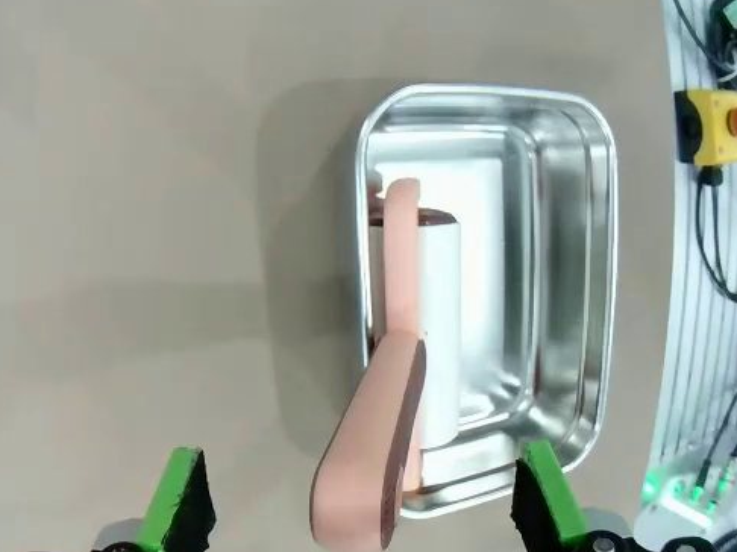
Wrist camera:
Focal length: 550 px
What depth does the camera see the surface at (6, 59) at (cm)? 18.9 cm
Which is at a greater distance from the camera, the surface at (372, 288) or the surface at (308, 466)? the surface at (308, 466)
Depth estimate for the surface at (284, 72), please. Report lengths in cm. 23.4 cm
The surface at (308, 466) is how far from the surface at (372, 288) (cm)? 11.2 cm
